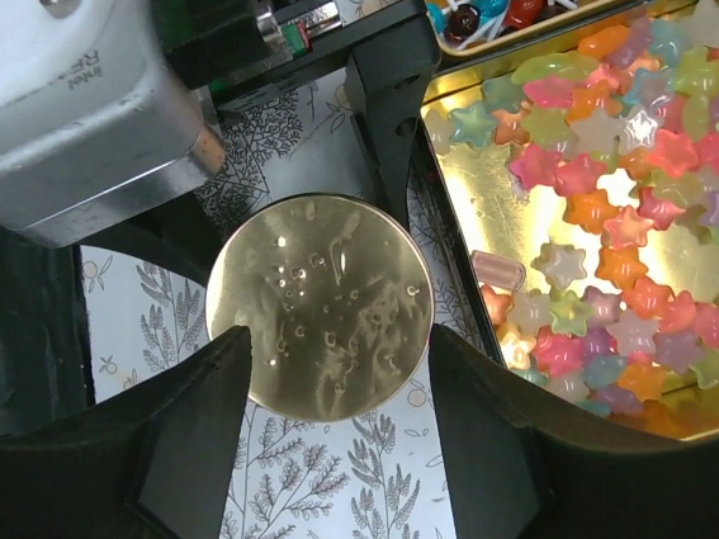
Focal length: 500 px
Comparing how far the point at (628, 34) and the point at (415, 414) are from the camera, the farther is the point at (415, 414).
The depth at the point at (438, 141) is 233 mm.
Of the pair the point at (50, 311) and the point at (387, 84), the one farther out is the point at (50, 311).
Of the point at (370, 457) and the point at (199, 393), the one sitting further away is the point at (370, 457).
A straight line from the point at (438, 141) to the point at (628, 34) would be 90 mm long.
The straight-line distance between the point at (50, 311) and the point at (415, 414) is 197 mm.
